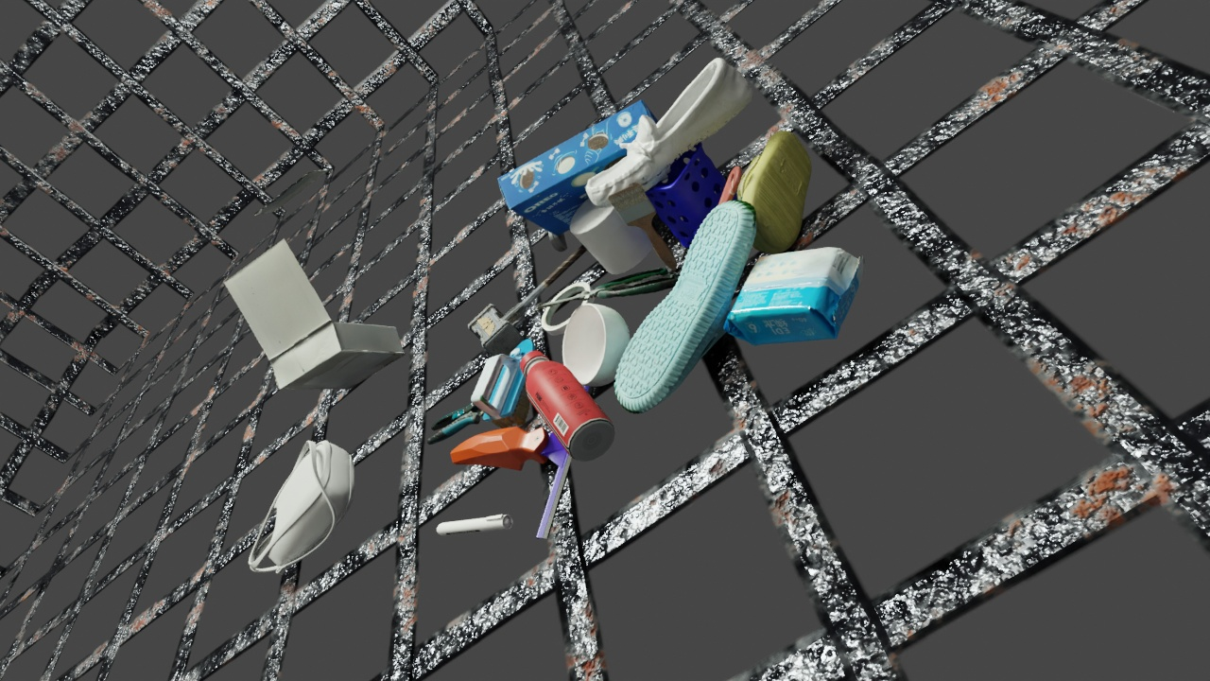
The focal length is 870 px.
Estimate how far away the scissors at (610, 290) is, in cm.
109.3
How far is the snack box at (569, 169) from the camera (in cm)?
128.1
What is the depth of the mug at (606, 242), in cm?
127.1
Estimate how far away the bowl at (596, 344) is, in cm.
109.4
